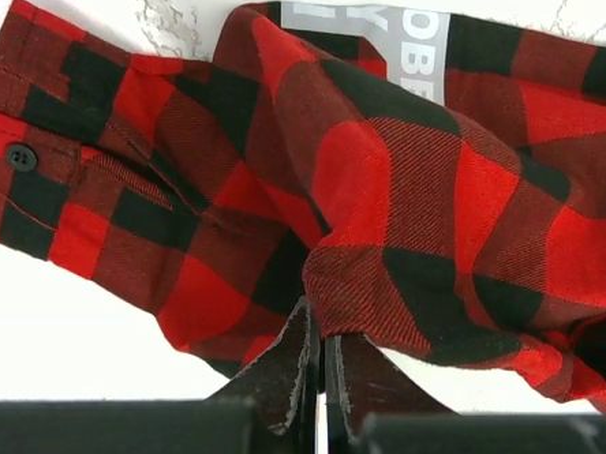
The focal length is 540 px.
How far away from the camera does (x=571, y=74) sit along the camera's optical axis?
0.767 feet

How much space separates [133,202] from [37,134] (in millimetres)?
45

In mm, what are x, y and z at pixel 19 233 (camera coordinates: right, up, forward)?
(-121, -3, 233)

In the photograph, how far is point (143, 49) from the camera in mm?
217

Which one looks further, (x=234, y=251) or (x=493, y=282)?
(x=234, y=251)

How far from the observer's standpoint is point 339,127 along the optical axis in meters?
0.159

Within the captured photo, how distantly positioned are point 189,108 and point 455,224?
0.383 feet

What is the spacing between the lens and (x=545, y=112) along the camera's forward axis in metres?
0.221

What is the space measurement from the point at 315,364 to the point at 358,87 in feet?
0.346

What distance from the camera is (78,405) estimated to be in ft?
0.114

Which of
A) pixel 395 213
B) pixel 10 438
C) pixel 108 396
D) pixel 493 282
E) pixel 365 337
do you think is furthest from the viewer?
pixel 108 396

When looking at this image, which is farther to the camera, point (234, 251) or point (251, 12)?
point (234, 251)

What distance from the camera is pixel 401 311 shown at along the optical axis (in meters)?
0.140

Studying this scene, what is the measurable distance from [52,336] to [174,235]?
0.282 ft

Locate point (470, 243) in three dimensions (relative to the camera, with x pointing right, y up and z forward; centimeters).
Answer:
(5.8, -0.6, 18.4)

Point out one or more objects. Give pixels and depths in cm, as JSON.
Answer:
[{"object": "grey label", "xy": [416, 52], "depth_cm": 22.4}, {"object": "dark button", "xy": [21, 157], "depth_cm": 21.9}]

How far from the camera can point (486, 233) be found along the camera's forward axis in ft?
0.613

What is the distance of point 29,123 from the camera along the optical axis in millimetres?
219
